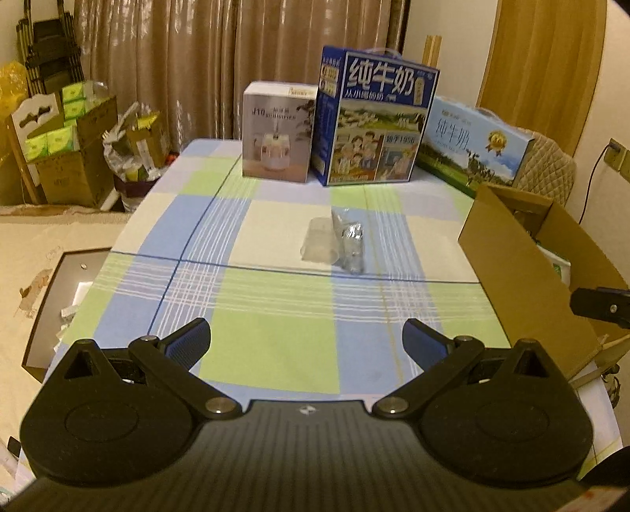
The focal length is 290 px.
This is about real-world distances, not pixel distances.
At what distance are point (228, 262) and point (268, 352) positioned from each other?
154 millimetres

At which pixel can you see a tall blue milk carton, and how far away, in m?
[374,116], 0.520 m

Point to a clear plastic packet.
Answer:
(339,242)

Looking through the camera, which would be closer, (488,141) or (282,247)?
(282,247)

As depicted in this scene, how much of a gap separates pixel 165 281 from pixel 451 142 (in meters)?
0.690

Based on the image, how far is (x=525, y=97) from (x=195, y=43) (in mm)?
1498

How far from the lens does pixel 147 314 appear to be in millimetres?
325

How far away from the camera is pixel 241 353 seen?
0.307 meters

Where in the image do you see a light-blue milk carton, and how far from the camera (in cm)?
(473, 146), 59.7 cm

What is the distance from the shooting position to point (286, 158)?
562 millimetres

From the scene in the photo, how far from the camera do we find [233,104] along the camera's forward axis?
4.608ft

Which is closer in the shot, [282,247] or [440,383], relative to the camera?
[440,383]

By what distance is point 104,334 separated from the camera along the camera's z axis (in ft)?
0.947

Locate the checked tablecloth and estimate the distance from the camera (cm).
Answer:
(272,347), 31.9 cm

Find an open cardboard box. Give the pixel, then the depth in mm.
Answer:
(524, 272), 318 mm

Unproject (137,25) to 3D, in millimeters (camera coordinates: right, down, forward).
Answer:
(-928, -1221, 1046)

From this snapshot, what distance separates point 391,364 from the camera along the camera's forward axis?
1.025ft

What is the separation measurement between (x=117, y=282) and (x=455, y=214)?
2.117 ft

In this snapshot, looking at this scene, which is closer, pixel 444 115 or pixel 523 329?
pixel 523 329

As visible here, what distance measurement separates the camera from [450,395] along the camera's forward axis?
59mm

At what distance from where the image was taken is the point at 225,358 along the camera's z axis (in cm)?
29.9

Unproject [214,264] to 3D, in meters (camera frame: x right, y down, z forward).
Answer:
(-0.133, 0.021, 0.405)

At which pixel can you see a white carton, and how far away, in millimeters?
(278, 132), 526 millimeters
